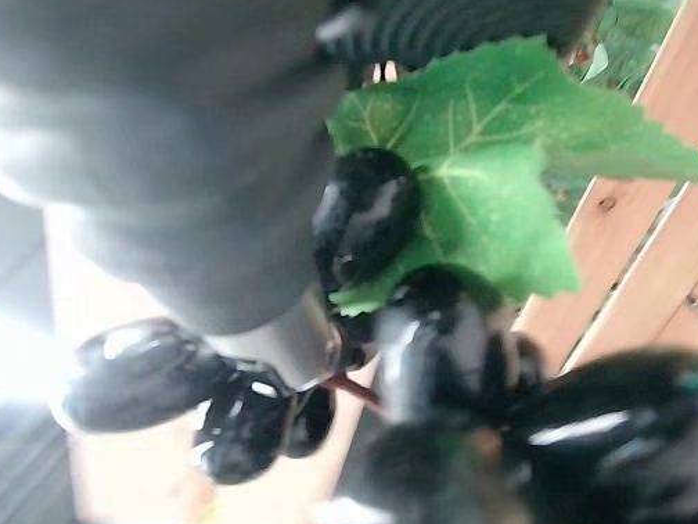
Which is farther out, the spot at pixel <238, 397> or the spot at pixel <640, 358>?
The spot at pixel <238, 397>.

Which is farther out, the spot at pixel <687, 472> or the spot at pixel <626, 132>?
The spot at pixel <626, 132>.

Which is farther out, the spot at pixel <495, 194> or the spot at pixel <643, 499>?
The spot at pixel <495, 194>.

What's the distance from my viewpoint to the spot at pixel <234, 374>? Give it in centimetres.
Approx. 9.7 cm.

